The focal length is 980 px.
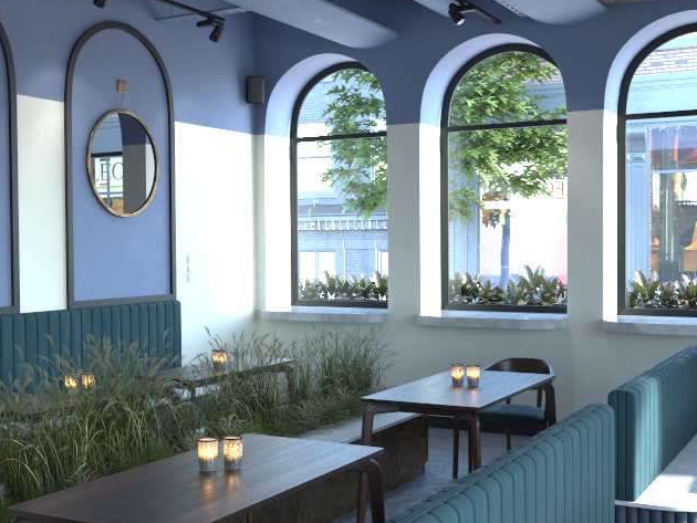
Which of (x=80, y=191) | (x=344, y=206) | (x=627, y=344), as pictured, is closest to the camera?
(x=80, y=191)

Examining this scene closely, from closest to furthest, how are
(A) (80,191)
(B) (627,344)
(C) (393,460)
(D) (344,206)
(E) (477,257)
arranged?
1. (C) (393,460)
2. (A) (80,191)
3. (B) (627,344)
4. (E) (477,257)
5. (D) (344,206)

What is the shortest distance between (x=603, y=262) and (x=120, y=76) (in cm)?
413

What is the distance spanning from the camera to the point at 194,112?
28.2 ft

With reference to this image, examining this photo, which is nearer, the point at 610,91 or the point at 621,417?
the point at 621,417

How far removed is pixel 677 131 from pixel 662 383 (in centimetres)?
373

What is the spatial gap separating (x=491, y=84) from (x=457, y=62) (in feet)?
1.21

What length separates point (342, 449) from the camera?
4113 mm

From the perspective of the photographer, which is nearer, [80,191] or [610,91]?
[80,191]

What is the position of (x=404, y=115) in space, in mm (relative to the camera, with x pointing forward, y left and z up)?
(8743, -493, 1295)

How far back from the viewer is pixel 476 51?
8826mm

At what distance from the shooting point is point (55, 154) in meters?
7.09

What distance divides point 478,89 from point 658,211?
6.35ft

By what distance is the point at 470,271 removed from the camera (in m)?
9.01

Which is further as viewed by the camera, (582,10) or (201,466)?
(582,10)

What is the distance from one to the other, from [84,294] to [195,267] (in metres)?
1.42

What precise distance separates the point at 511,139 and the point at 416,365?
2.18 meters

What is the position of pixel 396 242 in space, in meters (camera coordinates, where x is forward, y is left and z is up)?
(8.80, -0.43, 0.17)

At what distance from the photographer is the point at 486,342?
8430 millimetres

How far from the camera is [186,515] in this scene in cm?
310

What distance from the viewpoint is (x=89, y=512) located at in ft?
10.3

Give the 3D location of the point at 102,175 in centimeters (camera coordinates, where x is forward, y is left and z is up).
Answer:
(752, 190, 67)

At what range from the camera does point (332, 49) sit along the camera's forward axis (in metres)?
9.06
